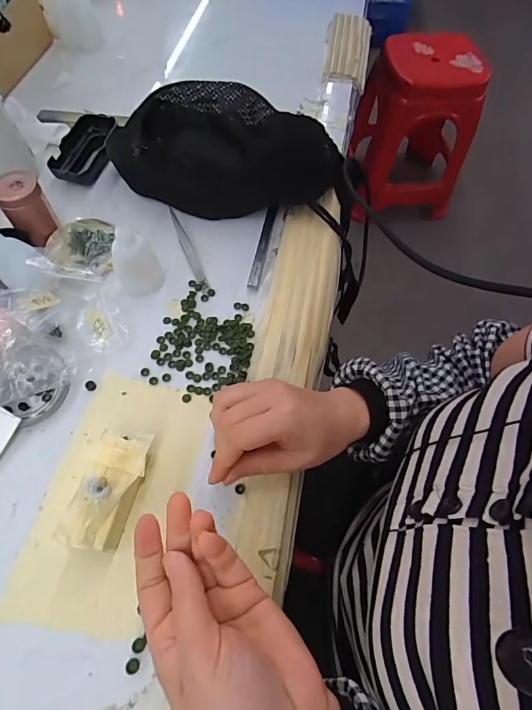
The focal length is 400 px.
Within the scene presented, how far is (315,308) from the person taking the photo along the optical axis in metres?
0.410

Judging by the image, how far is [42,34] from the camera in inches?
23.71

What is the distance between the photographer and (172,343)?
1.262ft

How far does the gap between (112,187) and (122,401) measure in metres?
0.292

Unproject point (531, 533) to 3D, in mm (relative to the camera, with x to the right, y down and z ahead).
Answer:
(123, 83, 187)

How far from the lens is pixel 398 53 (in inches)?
48.73

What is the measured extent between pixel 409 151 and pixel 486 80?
1.579ft

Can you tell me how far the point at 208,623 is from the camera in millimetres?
203

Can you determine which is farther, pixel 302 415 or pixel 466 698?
pixel 302 415

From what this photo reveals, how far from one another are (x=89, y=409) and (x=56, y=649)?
176 millimetres

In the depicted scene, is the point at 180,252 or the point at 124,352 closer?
the point at 124,352

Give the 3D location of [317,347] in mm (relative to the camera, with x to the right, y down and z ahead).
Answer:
(50, -7, 389)

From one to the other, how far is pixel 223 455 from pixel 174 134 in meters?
0.348

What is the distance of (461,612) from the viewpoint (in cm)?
19.2

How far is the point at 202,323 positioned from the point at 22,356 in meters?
0.170

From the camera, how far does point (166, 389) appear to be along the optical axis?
364mm

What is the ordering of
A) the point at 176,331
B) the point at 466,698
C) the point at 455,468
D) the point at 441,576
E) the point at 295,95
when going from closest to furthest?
1. the point at 466,698
2. the point at 441,576
3. the point at 455,468
4. the point at 176,331
5. the point at 295,95

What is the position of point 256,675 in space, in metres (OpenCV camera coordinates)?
(-0.005, 0.153, 0.188)

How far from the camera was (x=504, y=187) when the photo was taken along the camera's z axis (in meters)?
1.779

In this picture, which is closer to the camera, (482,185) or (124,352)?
(124,352)

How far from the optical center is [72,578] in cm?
29.2

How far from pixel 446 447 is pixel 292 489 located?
12.8 centimetres

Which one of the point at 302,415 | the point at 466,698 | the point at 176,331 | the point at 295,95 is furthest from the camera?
the point at 295,95
